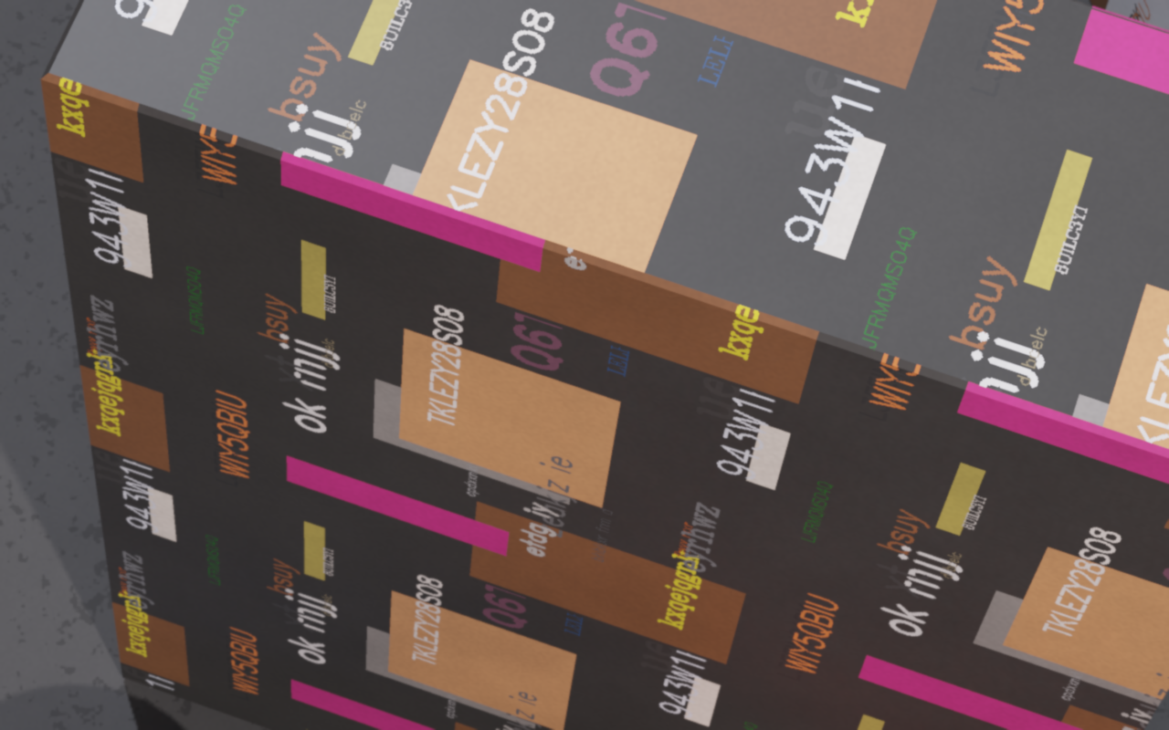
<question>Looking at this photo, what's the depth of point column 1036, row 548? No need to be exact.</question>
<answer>Around 45 cm.</answer>
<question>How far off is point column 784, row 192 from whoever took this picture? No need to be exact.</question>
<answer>Point column 784, row 192 sits about 43 cm away.</answer>
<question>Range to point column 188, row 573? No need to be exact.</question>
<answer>It's 56 cm away.</answer>
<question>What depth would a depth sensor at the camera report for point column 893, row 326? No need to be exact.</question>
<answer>The camera is 43 cm from point column 893, row 326.</answer>
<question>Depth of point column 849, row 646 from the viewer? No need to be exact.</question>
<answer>Close to 50 cm.</answer>
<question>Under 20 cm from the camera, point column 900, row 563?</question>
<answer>No</answer>
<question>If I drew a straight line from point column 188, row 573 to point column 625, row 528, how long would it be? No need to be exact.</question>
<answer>roughly 10 cm</answer>
